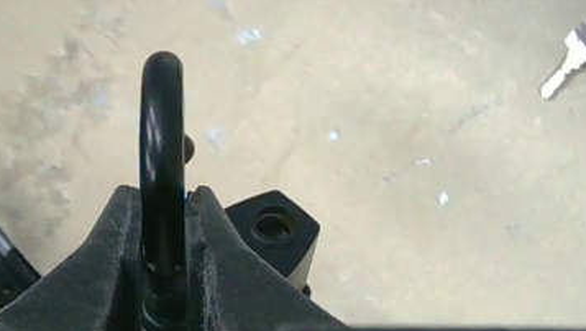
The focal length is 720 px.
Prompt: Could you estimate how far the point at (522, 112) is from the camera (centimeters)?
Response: 37.1 centimeters

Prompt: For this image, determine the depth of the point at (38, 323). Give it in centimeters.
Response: 7.6 centimeters

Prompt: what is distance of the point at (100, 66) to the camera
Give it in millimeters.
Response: 516 millimeters

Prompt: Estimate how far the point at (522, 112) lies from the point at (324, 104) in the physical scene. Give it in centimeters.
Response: 10.8 centimeters

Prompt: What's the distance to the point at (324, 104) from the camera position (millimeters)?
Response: 424 millimeters

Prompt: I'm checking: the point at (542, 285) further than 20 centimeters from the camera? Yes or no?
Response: Yes

